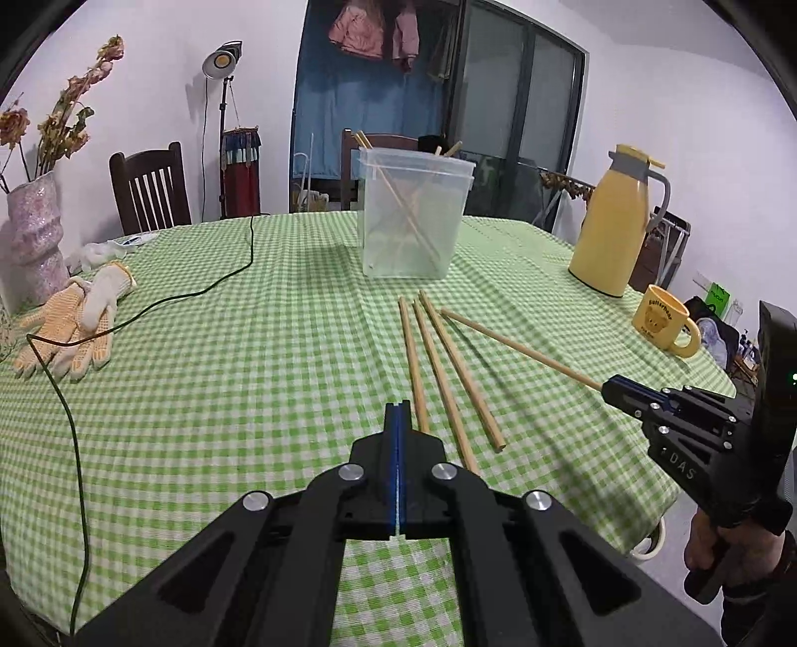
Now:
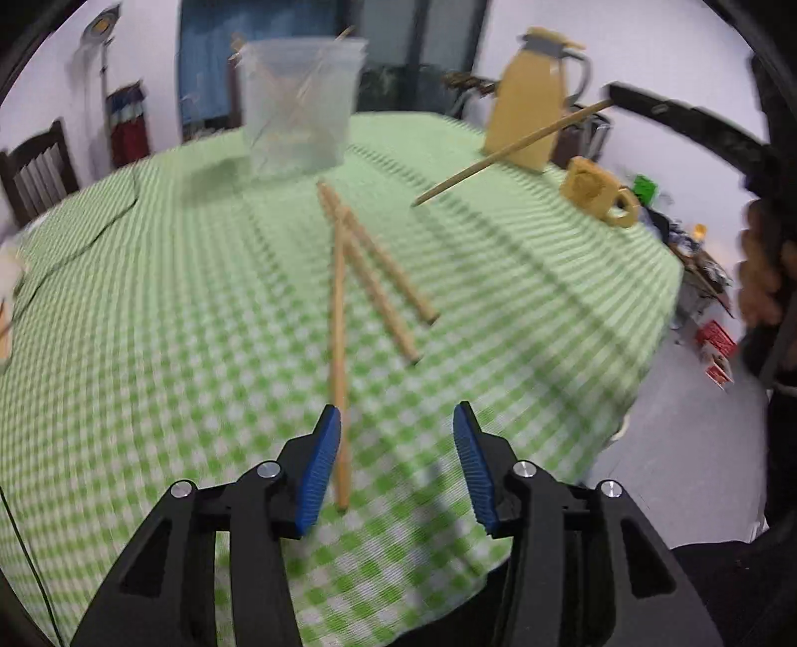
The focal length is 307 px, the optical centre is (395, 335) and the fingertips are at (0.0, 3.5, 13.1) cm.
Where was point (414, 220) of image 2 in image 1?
[499, 349]
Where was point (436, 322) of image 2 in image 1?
[503, 450]
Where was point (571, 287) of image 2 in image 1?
[620, 426]
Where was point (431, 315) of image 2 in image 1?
[500, 444]
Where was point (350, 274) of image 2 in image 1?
[440, 395]
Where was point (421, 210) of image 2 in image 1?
[507, 340]
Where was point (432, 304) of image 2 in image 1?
[502, 434]
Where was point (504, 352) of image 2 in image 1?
[550, 480]
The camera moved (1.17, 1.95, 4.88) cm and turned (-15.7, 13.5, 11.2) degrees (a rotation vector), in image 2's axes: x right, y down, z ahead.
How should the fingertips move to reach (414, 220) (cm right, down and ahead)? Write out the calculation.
In image 1: (499, 349)
Lens distortion: too large to triangulate
Depth ≈ 27.5 cm
Right of the camera ≈ 1.8 cm
Down from the camera ≈ -10.9 cm
From the fingertips = (right, down, depth) - fingertips = (1.8, -10.9, 27.5) - (0.0, 3.5, 13.1) = (1.8, -14.4, 14.4) cm
Between the fingers? no
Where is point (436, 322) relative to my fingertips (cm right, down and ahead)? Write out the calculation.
In image 1: (503, 450)
Lens distortion: too large to triangulate
Depth ≈ 19.1 cm
Right of the camera = (x - centre x) × depth / focal length = (436 - 395) × 19.1 / 307 = 2.6 cm
Down from the camera = (y - centre y) × depth / focal length = (322 - 335) × 19.1 / 307 = -0.8 cm
From the fingertips = (right, down, depth) - fingertips = (2.6, -0.8, 19.1) - (0.0, 3.5, 13.1) = (2.6, -4.3, 6.0) cm
Between the fingers? no
